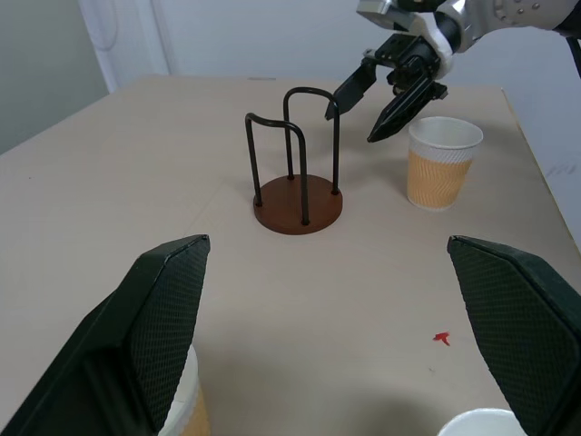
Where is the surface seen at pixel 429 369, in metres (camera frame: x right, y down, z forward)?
(0.101, 0.109, 0.259)

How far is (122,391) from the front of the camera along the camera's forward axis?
2.39 inches

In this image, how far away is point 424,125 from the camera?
15.04 inches

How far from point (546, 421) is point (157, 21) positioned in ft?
3.353

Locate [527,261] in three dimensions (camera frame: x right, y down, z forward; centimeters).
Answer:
(5.0, 0.9, 7.4)

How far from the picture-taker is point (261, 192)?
425 millimetres

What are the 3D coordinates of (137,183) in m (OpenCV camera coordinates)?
(-0.205, -0.049, 0.473)

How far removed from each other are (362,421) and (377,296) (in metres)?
0.103

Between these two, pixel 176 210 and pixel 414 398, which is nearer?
pixel 414 398

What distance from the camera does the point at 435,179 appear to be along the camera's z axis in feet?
1.192

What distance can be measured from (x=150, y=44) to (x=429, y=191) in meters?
0.834

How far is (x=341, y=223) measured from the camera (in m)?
0.381

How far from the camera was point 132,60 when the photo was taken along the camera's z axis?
3.050 feet

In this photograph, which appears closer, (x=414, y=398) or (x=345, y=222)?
(x=414, y=398)

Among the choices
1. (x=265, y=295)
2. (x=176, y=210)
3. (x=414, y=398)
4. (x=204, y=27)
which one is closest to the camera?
(x=414, y=398)

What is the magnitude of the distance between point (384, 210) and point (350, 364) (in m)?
0.183

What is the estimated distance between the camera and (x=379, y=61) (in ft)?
1.195

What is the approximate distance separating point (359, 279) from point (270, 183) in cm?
17.4

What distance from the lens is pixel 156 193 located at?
45.1 cm

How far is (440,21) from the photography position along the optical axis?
1.105 feet

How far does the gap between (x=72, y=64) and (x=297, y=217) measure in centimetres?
81.9

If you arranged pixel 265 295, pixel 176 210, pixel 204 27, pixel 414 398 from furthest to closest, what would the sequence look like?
pixel 204 27 → pixel 176 210 → pixel 265 295 → pixel 414 398

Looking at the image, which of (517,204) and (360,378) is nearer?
(360,378)
